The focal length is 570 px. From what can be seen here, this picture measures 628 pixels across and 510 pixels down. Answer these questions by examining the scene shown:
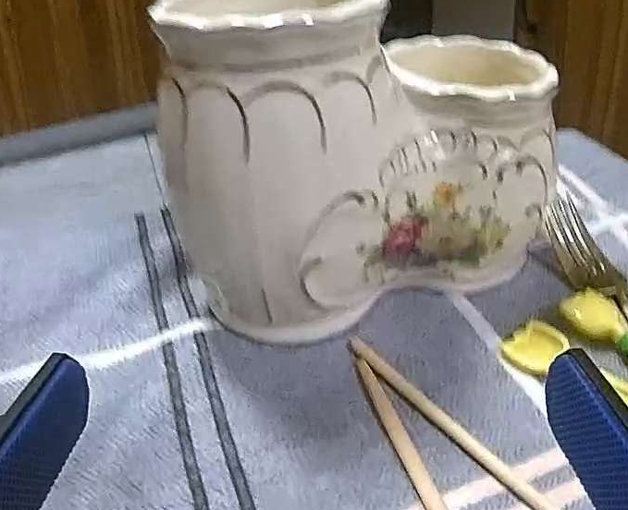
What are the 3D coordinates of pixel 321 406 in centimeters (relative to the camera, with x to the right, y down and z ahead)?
(0.3, 5.6, 20.7)

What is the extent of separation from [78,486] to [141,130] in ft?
5.173

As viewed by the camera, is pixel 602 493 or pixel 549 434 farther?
pixel 549 434

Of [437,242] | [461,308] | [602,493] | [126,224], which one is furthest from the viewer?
[126,224]

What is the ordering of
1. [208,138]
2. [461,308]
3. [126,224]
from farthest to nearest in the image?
[126,224] → [461,308] → [208,138]

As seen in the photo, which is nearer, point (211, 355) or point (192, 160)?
point (192, 160)

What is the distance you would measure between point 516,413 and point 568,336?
0.051m

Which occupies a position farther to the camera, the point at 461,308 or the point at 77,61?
the point at 77,61

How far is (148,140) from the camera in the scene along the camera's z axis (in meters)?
1.610

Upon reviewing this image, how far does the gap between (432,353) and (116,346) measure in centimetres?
13.2

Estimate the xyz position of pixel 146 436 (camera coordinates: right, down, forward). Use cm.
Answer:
(-6.0, 6.7, 19.4)

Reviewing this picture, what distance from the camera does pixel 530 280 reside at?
261 millimetres

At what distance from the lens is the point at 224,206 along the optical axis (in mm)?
188

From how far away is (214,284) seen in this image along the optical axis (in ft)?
0.739

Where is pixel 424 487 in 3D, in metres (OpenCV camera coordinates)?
(0.036, 0.076, 0.173)

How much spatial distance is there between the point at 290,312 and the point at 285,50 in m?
0.101

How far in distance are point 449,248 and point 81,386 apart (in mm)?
162

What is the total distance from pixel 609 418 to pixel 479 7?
0.746 m

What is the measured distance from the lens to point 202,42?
16.2 centimetres

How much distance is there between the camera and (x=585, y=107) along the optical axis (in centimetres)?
58.3

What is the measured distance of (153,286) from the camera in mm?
263

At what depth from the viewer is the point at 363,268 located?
0.218 meters

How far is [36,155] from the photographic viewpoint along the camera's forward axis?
60.37 inches
